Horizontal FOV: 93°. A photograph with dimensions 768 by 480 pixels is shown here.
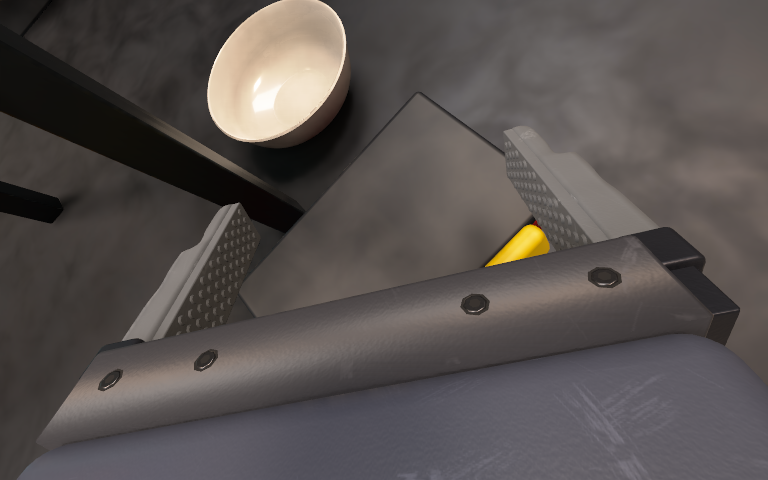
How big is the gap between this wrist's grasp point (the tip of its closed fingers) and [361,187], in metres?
0.077

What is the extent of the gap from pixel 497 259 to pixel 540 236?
2.3 cm

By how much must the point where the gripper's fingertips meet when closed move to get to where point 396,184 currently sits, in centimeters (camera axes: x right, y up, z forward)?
(1.3, 1.2, 6.9)

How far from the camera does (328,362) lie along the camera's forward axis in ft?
0.198

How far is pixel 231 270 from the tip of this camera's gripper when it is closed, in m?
0.064

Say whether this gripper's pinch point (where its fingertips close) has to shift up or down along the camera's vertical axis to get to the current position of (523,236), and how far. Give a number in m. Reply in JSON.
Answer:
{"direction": "down", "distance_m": 0.020}

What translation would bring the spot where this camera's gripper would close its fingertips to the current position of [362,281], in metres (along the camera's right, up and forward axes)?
(-0.007, -0.046, 0.062)

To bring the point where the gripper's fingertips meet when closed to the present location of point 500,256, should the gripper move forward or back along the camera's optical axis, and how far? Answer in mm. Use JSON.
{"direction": "forward", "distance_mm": 26}

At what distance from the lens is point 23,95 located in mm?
137

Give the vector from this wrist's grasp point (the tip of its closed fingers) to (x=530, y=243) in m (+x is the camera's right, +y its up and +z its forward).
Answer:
(0.075, -0.023, 0.022)

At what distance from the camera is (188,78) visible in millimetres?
409

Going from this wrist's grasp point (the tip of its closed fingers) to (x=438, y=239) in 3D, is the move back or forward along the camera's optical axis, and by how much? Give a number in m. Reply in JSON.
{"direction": "forward", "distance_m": 0.053}

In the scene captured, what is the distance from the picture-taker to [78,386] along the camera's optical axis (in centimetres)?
7.3

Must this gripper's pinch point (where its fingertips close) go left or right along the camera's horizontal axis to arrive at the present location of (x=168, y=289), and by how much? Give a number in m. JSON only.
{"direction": "left", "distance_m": 0.063}

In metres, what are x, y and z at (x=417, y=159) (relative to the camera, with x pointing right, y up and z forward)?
(0.020, 0.049, 0.222)

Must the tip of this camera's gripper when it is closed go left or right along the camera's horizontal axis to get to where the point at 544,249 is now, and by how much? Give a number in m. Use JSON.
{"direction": "right", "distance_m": 0.085}

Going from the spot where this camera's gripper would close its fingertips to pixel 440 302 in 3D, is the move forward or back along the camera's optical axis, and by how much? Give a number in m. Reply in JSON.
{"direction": "back", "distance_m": 0.091}

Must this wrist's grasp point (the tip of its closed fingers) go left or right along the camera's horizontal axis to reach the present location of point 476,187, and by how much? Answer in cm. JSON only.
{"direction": "right", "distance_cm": 5.7}
